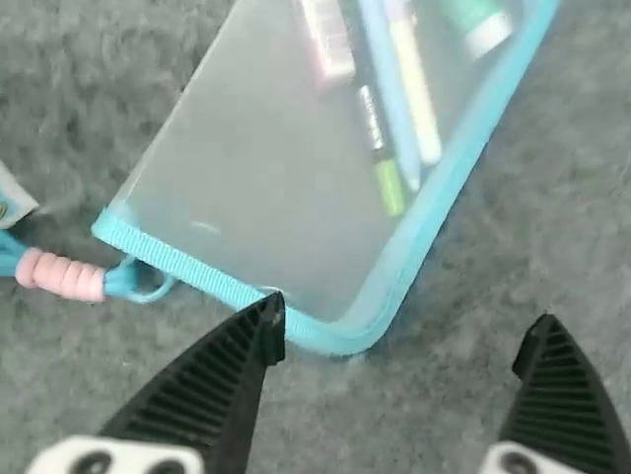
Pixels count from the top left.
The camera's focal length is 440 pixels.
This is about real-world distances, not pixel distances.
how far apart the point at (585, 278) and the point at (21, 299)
It comes to 26.3 centimeters.

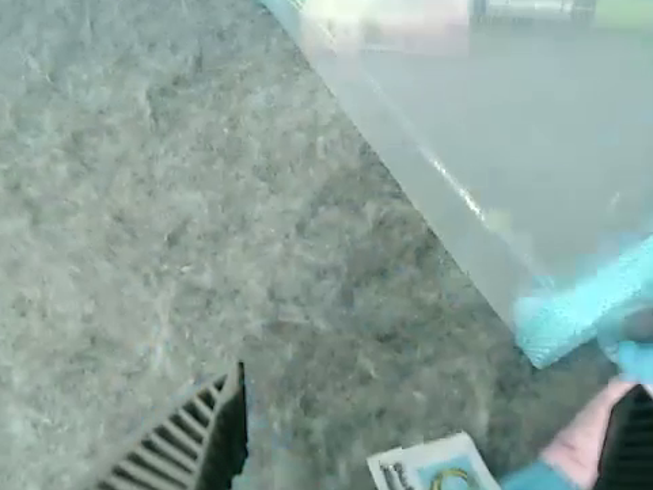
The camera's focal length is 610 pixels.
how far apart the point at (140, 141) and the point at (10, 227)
It comes to 5.2 centimeters.

